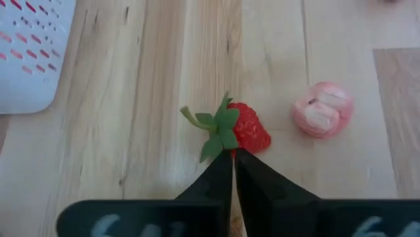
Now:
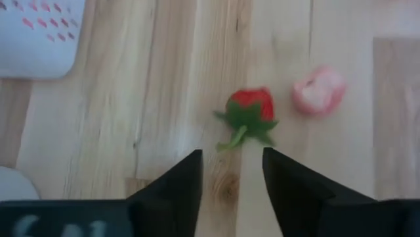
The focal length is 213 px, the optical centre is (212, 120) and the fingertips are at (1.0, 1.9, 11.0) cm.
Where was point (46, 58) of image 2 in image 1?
[21, 91]
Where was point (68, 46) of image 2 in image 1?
[48, 78]
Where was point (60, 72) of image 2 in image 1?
[40, 106]
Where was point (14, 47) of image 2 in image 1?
out of view
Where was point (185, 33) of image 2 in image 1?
[173, 57]
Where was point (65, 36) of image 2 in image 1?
[45, 68]
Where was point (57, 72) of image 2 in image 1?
[36, 106]
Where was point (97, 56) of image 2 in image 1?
[80, 88]
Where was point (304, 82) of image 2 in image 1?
[306, 101]
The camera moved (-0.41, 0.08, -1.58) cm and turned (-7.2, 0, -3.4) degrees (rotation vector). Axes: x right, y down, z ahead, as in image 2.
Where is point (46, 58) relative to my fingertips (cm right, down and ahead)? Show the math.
Match in image 1: (21, 91)
Lens distortion: small
Corrected for the turn = (21, 91) rotated by (7.2, 0, 3.4) degrees = (18, 51)
Disparity in x = 18 - 46 = -28 px
Pixels from centre = 18 - 212 = -194 px
Depth = (focal length × move right - pixels from centre × move ahead) / disparity = (213 × (-0.41) - (-194) × (-1.58)) / (-28) = (-87.33 - 306.52) / (-28) = -393.85 / (-28) = 14.1 cm
Right of the camera = (x - centre x) × depth / focal length = (46 - 212) × 14.1 / 213 = -11.0 cm
Down from the camera = (y - centre y) × depth / focal length = (58 - 120) × 14.1 / 213 = -4.1 cm
From the fingertips = (right, down, depth) - fingertips = (-11.0, -4.1, 14.1) - (1.0, 1.9, 11.0) = (-12.0, -6.0, 3.1) cm
Between the fingers? no
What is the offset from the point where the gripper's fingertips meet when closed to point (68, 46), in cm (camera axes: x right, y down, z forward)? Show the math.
Match in image 1: (48, 78)
Lens distortion: small
Corrected for the turn = (48, 78) rotated by (7.2, 0, 3.4) degrees = (46, 39)
Disparity in x = 46 - 68 = -22 px
Pixels from centre = 46 - 212 = -166 px
Depth = (focal length × move right - pixels from centre × move ahead) / disparity = (213 × (-0.41) - (-166) × (-1.58)) / (-22) = (-87.33 - 262.28) / (-22) = -349.61 / (-22) = 15.9 cm
Right of the camera ≈ -10.9 cm
Down from the camera ≈ -5.6 cm
From the fingertips = (right, down, depth) - fingertips = (-10.9, -5.6, 15.9) - (1.0, 1.9, 11.0) = (-11.9, -7.5, 4.9) cm
Between the fingers? no
